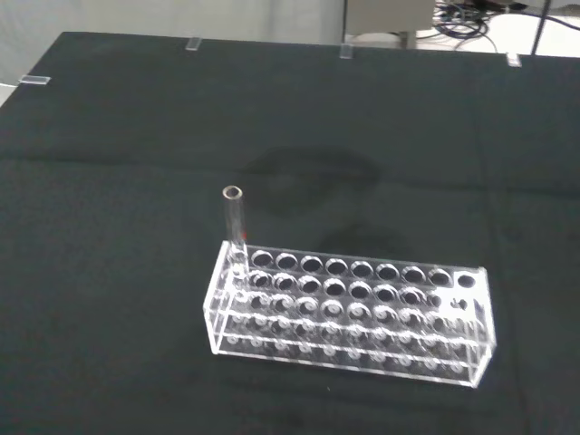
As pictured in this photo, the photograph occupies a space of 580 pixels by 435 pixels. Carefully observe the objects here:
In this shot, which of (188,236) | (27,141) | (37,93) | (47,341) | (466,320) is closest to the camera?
(466,320)

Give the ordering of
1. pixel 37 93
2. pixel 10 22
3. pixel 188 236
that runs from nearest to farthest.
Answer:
pixel 188 236
pixel 37 93
pixel 10 22

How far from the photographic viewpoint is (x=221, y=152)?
0.759 m

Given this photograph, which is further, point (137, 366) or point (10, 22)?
point (10, 22)

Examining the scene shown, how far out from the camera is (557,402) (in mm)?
505

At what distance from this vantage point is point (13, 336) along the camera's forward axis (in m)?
0.560

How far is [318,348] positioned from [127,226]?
0.281 metres

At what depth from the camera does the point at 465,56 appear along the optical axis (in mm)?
925

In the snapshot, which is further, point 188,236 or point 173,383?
point 188,236

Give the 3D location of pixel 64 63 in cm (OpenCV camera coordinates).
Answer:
(-37.6, -25.6, 92.3)

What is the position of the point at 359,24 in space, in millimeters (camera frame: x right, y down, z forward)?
(251, -736, 2099)

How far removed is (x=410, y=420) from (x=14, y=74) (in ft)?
6.046

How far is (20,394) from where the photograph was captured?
1.696ft

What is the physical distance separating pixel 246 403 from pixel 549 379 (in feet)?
0.926

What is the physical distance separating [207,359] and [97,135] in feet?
1.332

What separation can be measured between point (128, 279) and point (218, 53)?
484 millimetres

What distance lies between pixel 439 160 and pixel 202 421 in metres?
0.451

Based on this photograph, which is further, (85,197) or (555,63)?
(555,63)

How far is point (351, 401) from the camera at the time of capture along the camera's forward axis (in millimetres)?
508

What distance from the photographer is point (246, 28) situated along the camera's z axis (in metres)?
1.797

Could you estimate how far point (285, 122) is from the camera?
0.805 metres

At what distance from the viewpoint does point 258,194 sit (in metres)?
0.700

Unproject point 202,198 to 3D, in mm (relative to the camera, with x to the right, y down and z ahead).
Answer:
(-113, -25, 696)
